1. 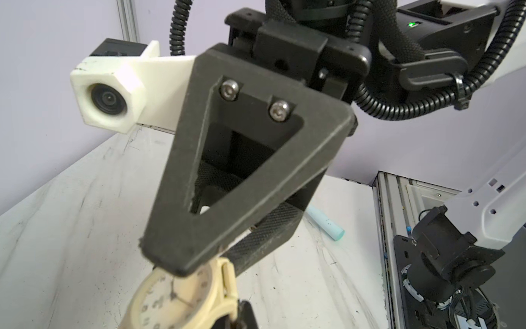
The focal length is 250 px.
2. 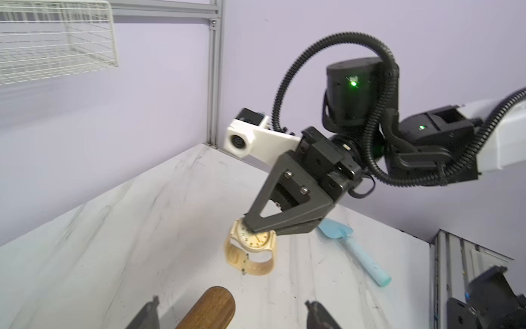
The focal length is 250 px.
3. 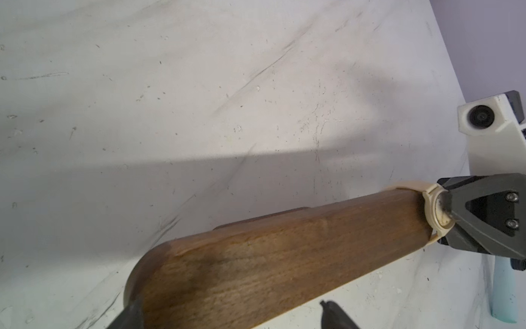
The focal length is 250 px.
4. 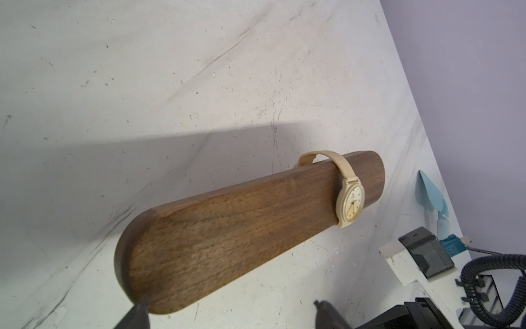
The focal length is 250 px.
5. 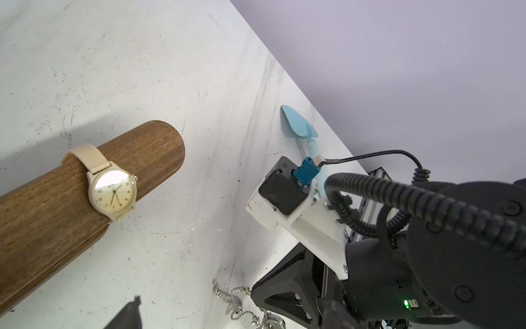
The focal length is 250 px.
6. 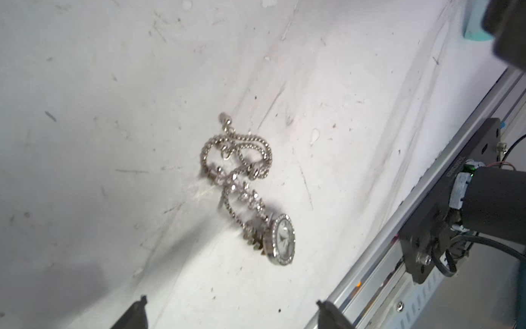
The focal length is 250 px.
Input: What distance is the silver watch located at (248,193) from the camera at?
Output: Its depth is about 137 mm.
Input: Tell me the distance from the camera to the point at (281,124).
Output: The point at (281,124) sits about 144 mm away.
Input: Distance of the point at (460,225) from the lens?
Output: The depth is 284 mm.
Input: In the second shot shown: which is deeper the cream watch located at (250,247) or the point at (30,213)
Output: I think the point at (30,213).
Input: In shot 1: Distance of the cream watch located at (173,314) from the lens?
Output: Estimated at 74 mm.
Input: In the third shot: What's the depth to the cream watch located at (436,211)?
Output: 224 mm, roughly.
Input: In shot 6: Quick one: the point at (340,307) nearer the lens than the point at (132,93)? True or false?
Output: false
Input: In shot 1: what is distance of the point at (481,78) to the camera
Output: 176 mm or so.
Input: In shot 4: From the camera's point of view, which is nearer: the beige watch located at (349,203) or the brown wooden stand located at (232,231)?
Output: The brown wooden stand is nearer.
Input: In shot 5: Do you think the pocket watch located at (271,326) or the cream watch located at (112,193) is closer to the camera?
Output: The cream watch, I think.
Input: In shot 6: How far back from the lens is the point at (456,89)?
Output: 269 mm, roughly.
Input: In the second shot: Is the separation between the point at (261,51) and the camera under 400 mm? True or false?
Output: false
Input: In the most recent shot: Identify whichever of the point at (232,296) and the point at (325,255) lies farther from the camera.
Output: The point at (325,255) is deeper.
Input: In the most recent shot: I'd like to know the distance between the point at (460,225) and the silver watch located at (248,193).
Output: That's roughly 259 mm.
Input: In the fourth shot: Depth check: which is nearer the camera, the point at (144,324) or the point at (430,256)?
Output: The point at (144,324) is closer to the camera.
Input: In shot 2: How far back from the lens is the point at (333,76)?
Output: It's roughly 265 mm from the lens.
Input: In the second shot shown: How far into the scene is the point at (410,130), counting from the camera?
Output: It's roughly 288 mm from the lens.
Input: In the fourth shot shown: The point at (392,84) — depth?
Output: Roughly 574 mm.
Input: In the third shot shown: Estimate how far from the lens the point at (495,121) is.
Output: It's 262 mm away.
